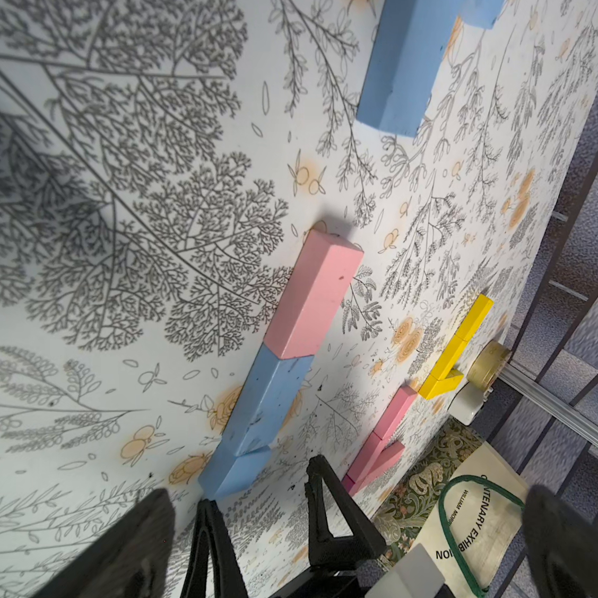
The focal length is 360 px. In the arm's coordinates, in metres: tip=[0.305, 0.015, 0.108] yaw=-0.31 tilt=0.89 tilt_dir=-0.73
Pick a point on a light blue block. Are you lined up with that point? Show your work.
Light blue block: pixel (421, 6)
Going straight down, the gripper lands at: (171, 325)
Gap right in the picture ≈ 0.115 m
Gap up in the picture ≈ 0.081 m
Picture right, in the arm's axes = (cos(yaw), sin(yaw)) = (cos(-0.31), sin(-0.31)) = (0.952, -0.305)
Picture up, in the arm's axes = (-sin(yaw), cos(yaw)) = (0.305, 0.952)
Move = gap right · picture right + gap up · picture up = 0.115 · (0.952, -0.305) + 0.081 · (0.305, 0.952) = (0.134, 0.042) m
New position = tip + move = (0.305, 0.015) + (0.134, 0.042) = (0.439, 0.057) m
Distance to move = √(0.134² + 0.042²) = 0.140 m
Lined up (within 0.02 m)? 0.140 ≥ 0.02, so no
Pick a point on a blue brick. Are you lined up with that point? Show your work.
Blue brick: pixel (230, 473)
Going straight down, the gripper lands at: (171, 325)
Gap right in the picture ≈ -0.010 m, after correcting for the viewing angle (in raw pixels, the point is right of the landing spot)
Gap up in the picture ≈ -0.094 m
Picture right, in the arm's axes = (cos(yaw), sin(yaw)) = (cos(-0.31), sin(-0.31)) = (0.952, -0.305)
Picture up, in the arm's axes = (-sin(yaw), cos(yaw)) = (0.305, 0.952)
Move = gap right · picture right + gap up · picture up = -0.010 · (0.952, -0.305) + (-0.094) · (0.305, 0.952) = (-0.038, -0.086) m
New position = tip + move = (0.305, 0.015) + (-0.038, -0.086) = (0.267, -0.071) m
Distance to move = √((-0.038)² + (-0.086)²) = 0.094 m
Lined up (within 0.02 m)? 0.094 ≥ 0.02, so no
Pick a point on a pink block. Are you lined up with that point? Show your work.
Pink block: pixel (329, 258)
Going straight down, the gripper lands at: (171, 325)
Gap right in the picture ≈ 0.067 m
Gap up in the picture ≈ 0.000 m
Picture right, in the arm's axes = (cos(yaw), sin(yaw)) = (cos(-0.31), sin(-0.31)) = (0.952, -0.305)
Picture up, in the arm's axes = (-sin(yaw), cos(yaw)) = (0.305, 0.952)
Move = gap right · picture right + gap up · picture up = 0.067 · (0.952, -0.305) + 0.000 · (0.305, 0.952) = (0.064, -0.020) m
New position = tip + move = (0.305, 0.015) + (0.064, -0.020) = (0.369, -0.005) m
Distance to move = √(0.064² + (-0.020)²) = 0.067 m
Lined up (within 0.02 m)? 0.067 ≥ 0.02, so no
